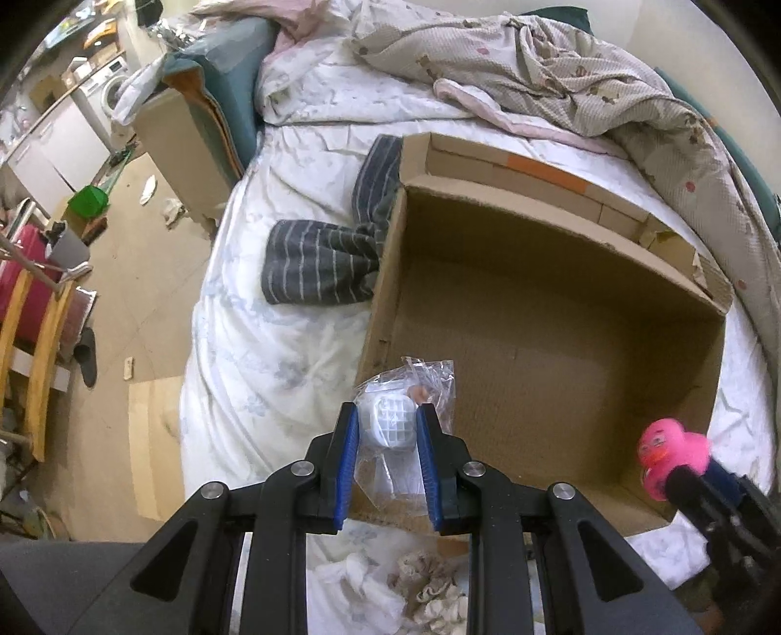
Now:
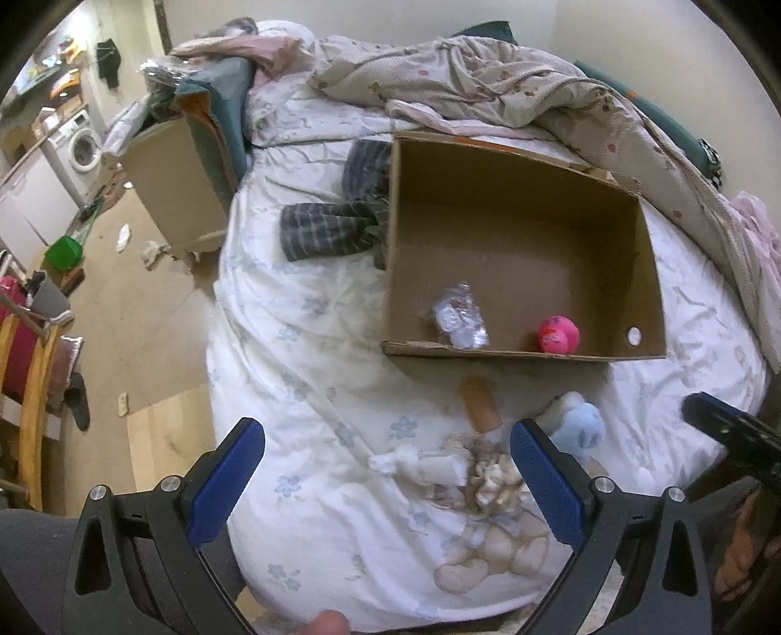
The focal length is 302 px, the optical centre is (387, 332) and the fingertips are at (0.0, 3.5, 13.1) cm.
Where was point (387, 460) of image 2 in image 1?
[334, 571]
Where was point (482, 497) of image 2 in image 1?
[419, 619]
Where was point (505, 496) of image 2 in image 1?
[439, 624]
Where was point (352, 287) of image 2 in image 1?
[337, 356]
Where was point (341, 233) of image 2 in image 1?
[335, 277]
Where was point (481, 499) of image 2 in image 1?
[417, 619]
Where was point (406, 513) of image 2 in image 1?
[346, 611]
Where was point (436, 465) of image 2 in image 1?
[376, 597]
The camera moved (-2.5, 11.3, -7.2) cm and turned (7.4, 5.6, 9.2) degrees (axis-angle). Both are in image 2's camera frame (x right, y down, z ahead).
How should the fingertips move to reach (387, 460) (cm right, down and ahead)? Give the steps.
Same point in image 1: (334, 571)
Lens distortion: too large to triangulate
Depth by eye ≈ 22.9 cm
Right of the camera ≈ 0.0 cm
Down from the camera ≈ 10.4 cm
From the fingertips = (right, down, depth) - fingertips = (0.0, 10.4, 22.9) - (0.0, 3.5, 13.1) = (0.0, 6.9, 9.8) cm
Between the fingers? no
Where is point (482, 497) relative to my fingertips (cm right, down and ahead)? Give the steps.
Same point in image 1: (419, 619)
Lens distortion: too large to triangulate
Depth by eye ≈ 20.2 cm
Right of the camera ≈ 7.5 cm
Down from the camera ≈ 13.0 cm
From the fingertips = (right, down, depth) - fingertips = (7.5, 13.0, 20.2) - (0.0, 3.5, 13.1) = (7.5, 9.5, 7.1) cm
Between the fingers? no
